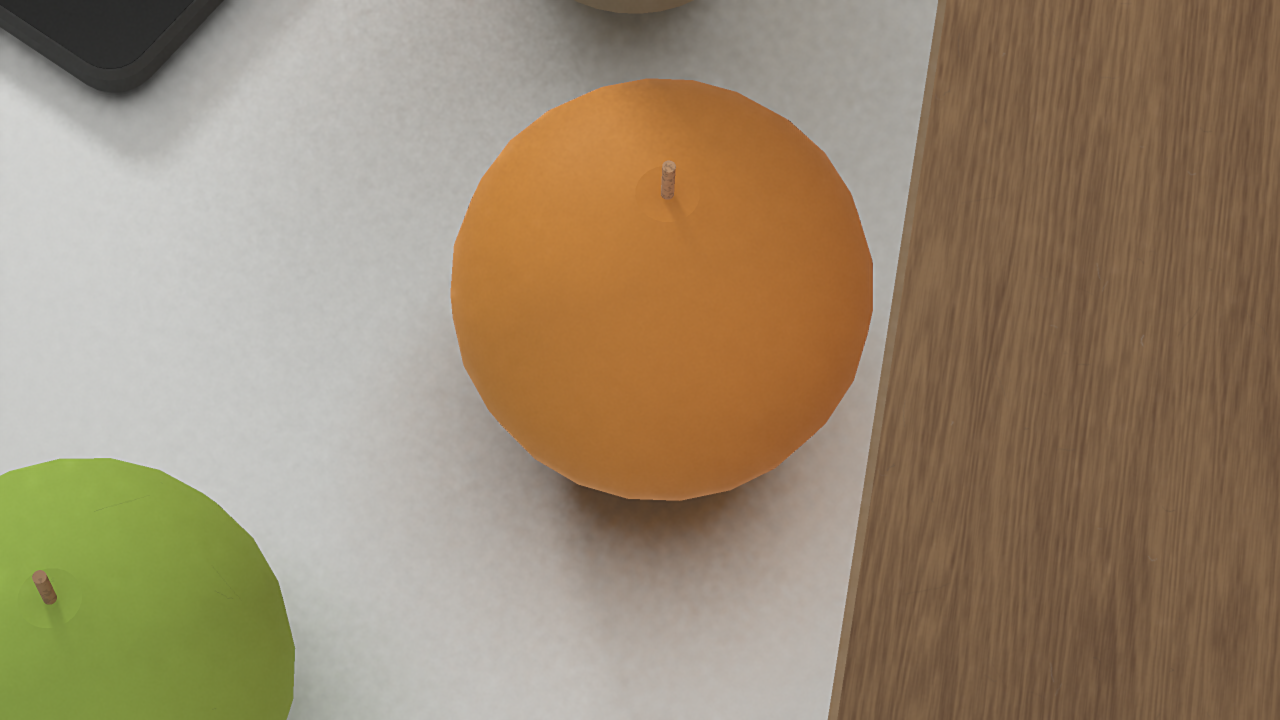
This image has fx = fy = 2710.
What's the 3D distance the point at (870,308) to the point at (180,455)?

14.8 cm

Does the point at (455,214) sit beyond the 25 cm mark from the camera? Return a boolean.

True

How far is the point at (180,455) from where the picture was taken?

56.6 cm

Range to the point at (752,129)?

52.0 cm

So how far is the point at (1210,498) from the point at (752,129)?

94.6 cm

